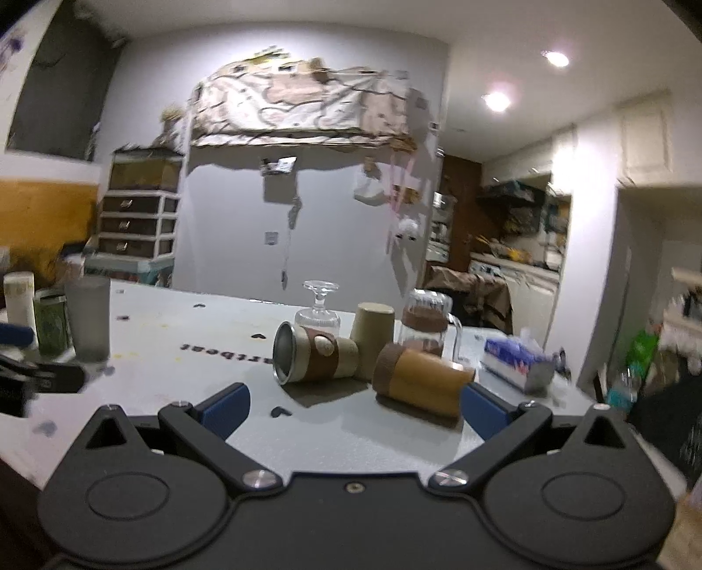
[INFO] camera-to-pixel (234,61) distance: 1155 mm.
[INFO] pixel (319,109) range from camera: 1220 mm.
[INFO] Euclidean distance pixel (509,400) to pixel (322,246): 1095 mm.
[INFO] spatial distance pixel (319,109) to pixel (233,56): 568 mm.
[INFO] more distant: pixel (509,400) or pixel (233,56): Pixel (233,56).
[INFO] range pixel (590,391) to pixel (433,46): 2048 mm.
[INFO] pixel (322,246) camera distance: 1394 mm.
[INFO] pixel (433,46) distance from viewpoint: 1191 mm.
